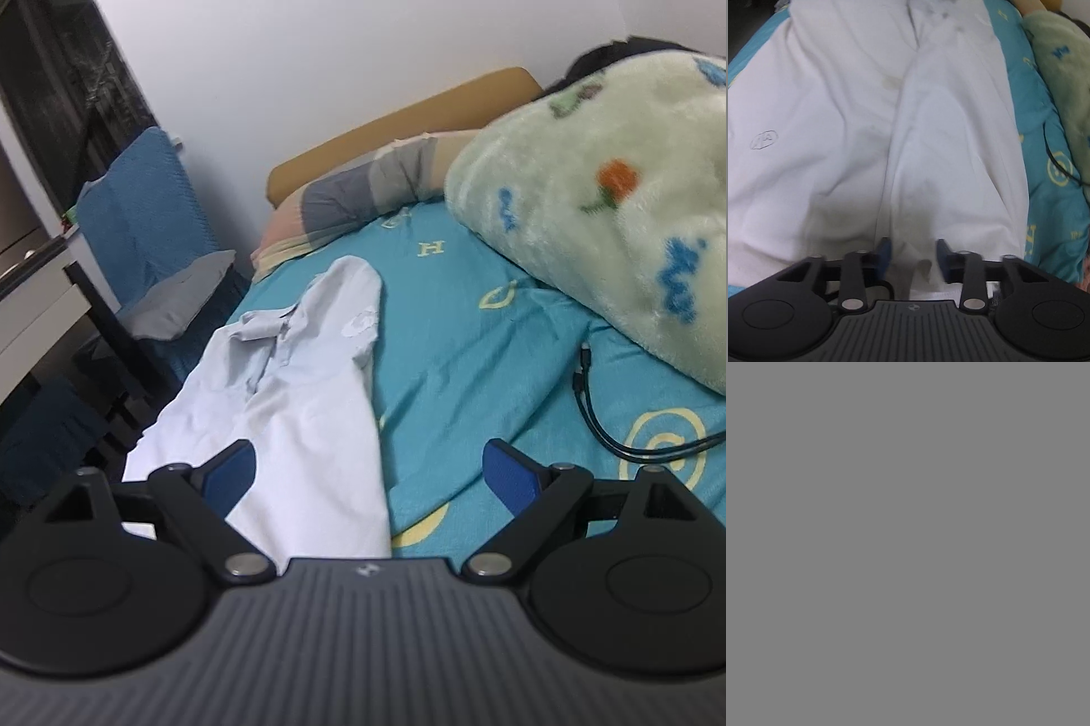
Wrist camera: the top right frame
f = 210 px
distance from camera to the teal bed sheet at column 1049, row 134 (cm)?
The teal bed sheet at column 1049, row 134 sits about 37.4 centimetres away.

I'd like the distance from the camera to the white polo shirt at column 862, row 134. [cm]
The depth is 18.4 centimetres.

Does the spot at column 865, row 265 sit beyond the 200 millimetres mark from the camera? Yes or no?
No

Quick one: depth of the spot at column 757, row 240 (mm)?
137 millimetres.

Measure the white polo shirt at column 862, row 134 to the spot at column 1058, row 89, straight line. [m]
It's about 0.475 metres.

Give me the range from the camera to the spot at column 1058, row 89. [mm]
The depth is 370 millimetres.

